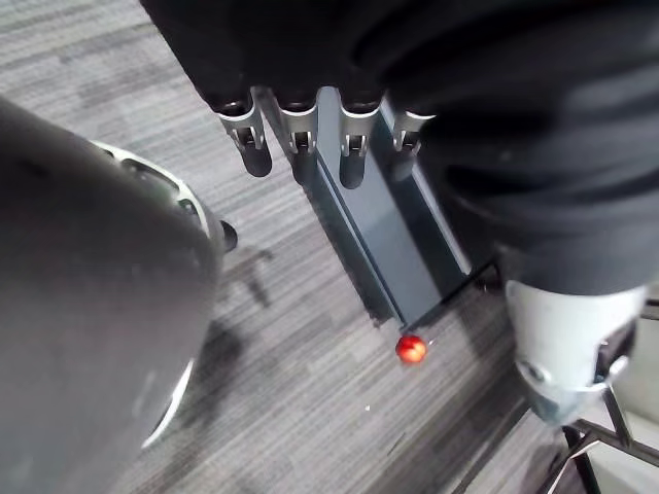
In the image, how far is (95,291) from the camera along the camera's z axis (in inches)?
3.48

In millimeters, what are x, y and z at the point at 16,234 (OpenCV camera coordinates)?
(-75, -5, 72)

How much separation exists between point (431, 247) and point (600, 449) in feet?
2.675

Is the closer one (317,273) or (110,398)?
(110,398)

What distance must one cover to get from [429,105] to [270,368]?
24.61 inches

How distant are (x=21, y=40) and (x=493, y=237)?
0.729 meters

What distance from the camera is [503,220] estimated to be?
74 mm

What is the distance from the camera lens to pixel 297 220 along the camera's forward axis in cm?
63.2

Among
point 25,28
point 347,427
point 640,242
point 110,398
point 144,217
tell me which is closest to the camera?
point 640,242

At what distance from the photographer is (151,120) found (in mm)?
532

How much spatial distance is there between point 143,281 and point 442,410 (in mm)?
829

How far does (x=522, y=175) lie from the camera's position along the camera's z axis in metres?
0.064

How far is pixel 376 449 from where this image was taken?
70.3cm

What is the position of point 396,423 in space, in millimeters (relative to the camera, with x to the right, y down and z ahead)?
(135, 388, 723)

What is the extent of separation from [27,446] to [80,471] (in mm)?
28

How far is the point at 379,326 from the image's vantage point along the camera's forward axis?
706mm

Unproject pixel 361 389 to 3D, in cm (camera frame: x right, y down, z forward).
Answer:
(5.2, 29.5, 69.0)

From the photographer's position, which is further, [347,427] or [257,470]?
[347,427]

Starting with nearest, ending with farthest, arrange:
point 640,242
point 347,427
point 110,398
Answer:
point 640,242, point 110,398, point 347,427

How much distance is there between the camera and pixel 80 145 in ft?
0.365

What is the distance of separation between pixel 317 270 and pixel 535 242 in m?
0.582

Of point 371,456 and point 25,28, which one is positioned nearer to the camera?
point 25,28

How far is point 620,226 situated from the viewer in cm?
6.6
